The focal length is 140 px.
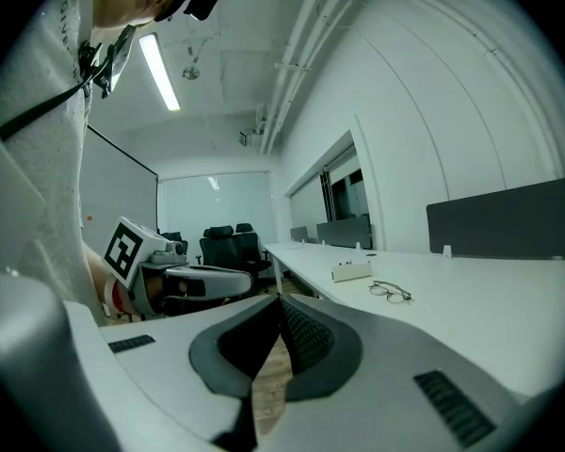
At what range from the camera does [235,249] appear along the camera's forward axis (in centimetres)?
208.9

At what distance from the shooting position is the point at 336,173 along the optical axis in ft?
5.417

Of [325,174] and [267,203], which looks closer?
[325,174]

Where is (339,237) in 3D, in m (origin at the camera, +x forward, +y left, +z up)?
(1.322, -0.548, -0.115)

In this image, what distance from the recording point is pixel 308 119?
5.624ft

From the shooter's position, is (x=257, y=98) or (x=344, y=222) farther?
(x=257, y=98)

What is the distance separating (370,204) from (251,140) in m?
2.880

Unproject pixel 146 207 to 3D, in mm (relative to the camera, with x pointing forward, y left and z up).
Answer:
(1020, 1273, 165)

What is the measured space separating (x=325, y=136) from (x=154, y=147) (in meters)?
3.680

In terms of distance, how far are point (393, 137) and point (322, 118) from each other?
3.328 ft

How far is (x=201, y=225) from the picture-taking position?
103.42 inches

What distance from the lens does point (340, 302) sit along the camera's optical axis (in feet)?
1.273

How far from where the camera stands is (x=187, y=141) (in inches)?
102.04

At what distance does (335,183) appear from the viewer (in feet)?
5.606

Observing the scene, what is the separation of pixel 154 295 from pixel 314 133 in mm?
2094

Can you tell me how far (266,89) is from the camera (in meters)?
2.109

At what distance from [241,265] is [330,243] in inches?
52.52

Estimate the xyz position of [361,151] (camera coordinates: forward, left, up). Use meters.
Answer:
(0.992, -0.639, 0.601)

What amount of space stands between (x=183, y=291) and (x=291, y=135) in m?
2.885

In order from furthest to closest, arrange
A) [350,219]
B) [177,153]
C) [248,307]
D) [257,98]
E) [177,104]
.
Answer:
[177,153] > [257,98] > [177,104] > [350,219] > [248,307]

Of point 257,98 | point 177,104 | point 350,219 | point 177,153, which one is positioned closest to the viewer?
point 350,219

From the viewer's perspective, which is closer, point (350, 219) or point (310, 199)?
point (350, 219)

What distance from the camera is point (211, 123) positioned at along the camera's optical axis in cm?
272.2
